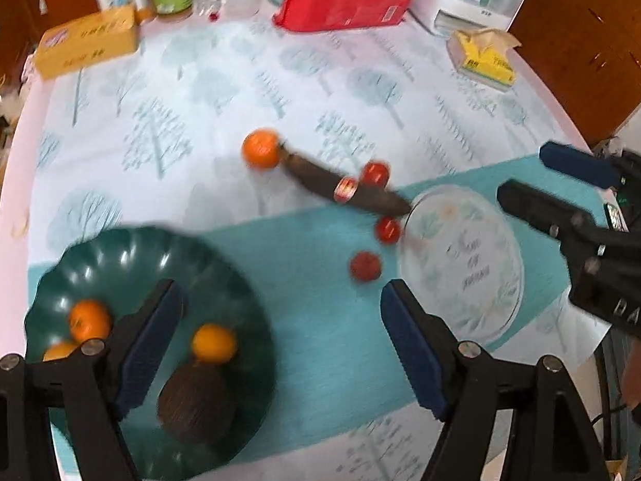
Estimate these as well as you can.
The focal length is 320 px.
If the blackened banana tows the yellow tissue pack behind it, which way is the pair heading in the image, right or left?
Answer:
left
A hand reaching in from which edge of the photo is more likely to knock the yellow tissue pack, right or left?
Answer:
right
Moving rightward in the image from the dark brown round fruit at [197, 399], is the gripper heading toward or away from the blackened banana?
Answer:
toward
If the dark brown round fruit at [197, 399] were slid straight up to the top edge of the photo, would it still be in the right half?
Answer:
no
